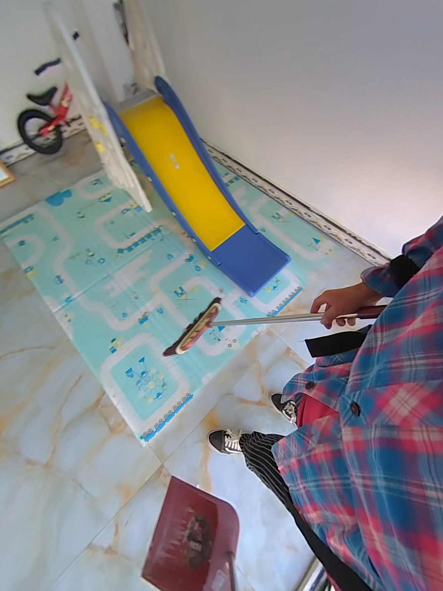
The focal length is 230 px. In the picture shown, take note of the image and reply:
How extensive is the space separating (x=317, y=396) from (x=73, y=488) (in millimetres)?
1196

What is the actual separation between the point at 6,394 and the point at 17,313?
437 millimetres

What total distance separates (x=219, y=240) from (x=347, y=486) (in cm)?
146.4

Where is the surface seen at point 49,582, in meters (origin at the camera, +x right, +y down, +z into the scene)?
(-0.627, 1.047, 0.832)

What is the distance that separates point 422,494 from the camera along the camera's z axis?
146 millimetres

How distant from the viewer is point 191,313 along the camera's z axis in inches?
49.19

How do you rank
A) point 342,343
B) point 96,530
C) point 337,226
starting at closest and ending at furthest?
1. point 342,343
2. point 96,530
3. point 337,226

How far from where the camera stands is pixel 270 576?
856 mm

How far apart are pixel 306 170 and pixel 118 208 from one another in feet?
4.012

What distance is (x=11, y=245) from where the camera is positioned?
1.497 meters

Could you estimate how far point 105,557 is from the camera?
0.867 m

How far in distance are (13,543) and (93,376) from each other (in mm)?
617

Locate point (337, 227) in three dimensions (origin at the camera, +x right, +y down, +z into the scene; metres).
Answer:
(0.733, -0.428, 1.442)

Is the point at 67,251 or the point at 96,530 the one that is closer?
the point at 96,530

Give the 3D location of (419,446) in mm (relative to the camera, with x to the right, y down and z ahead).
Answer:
(136, 103, 157)

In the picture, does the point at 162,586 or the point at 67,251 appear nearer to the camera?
the point at 162,586

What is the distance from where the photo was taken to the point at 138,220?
161.9 centimetres

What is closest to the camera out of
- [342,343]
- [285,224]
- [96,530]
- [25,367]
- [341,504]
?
[341,504]

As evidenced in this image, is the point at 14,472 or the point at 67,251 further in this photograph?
the point at 67,251

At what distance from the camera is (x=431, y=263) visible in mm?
222

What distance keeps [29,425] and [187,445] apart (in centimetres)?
73.8

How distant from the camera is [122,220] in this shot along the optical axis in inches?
63.34

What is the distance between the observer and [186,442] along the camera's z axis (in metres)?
1.033
